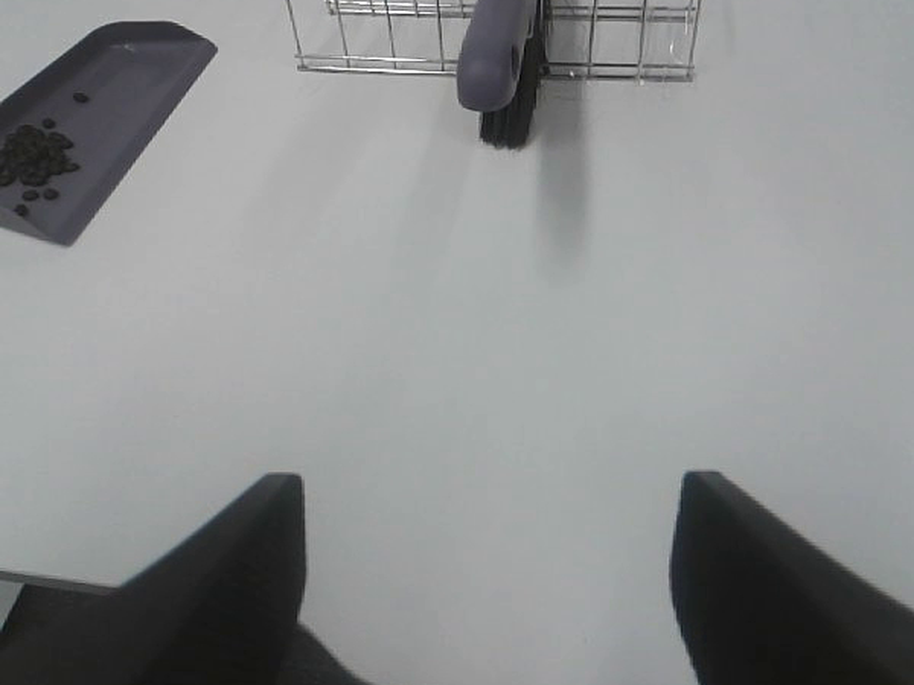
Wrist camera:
Laterally, the brush seen at x=501, y=52 lies away from the gripper tips by 1.2 centimetres right.
In the tool frame, the brush seen at x=501, y=52's up/down displacement from the approach line is 6.5 centimetres up.
Along the tool axis, the brush seen at x=501, y=52 sits beyond the tool tip by 28.2 centimetres.
